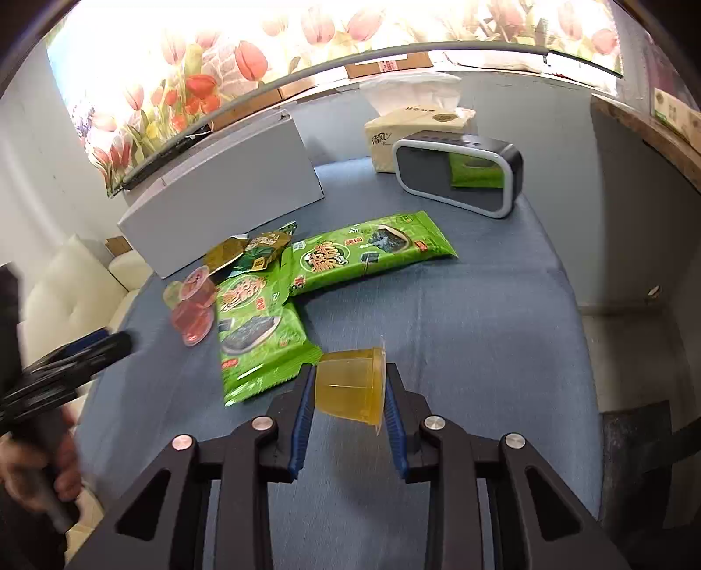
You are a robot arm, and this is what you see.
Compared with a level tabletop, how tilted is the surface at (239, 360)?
5°
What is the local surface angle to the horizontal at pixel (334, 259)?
9°
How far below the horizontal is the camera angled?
44°
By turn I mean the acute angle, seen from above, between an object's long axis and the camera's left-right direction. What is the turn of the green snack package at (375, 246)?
11°
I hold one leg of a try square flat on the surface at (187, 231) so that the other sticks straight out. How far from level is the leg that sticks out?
1°
